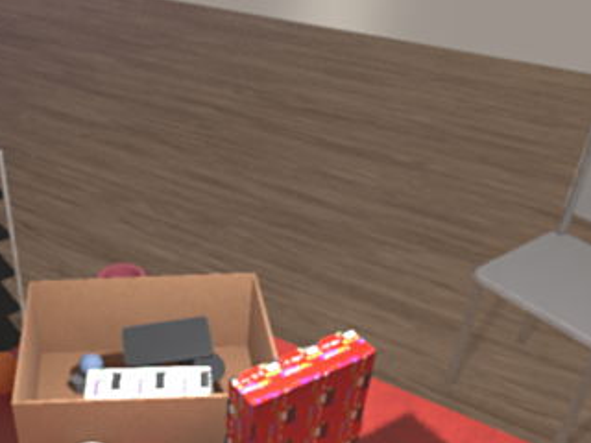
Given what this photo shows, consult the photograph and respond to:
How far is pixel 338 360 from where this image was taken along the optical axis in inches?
39.93

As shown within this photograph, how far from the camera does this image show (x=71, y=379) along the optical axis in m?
1.297

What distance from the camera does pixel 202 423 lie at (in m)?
1.103

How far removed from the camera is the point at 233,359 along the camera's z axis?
4.572 ft

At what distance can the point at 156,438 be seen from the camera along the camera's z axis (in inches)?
43.41

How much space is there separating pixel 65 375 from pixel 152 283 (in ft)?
0.772

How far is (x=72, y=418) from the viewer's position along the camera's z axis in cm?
104.9

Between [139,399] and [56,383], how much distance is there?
1.011 ft

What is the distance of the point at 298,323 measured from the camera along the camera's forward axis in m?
2.874

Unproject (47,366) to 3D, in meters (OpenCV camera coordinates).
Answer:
(-0.451, 0.266, 1.317)

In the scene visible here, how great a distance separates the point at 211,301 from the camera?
1.357 meters

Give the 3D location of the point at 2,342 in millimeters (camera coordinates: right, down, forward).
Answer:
(-1057, 438, 2586)

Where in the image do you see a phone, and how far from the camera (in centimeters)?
(167, 342), 121.1 centimeters
